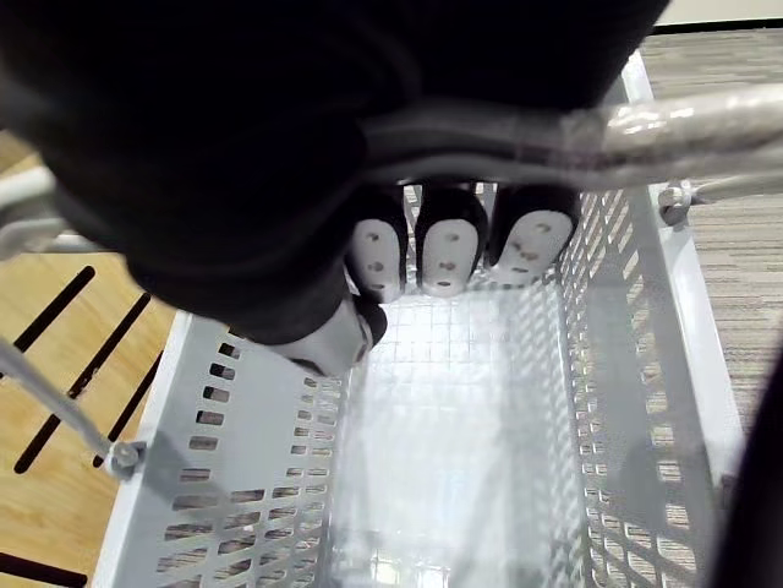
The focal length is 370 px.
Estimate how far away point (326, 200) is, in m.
0.062
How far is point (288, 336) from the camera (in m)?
0.086
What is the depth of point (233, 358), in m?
0.225
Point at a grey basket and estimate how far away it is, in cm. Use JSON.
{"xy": [487, 490], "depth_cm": 30.1}
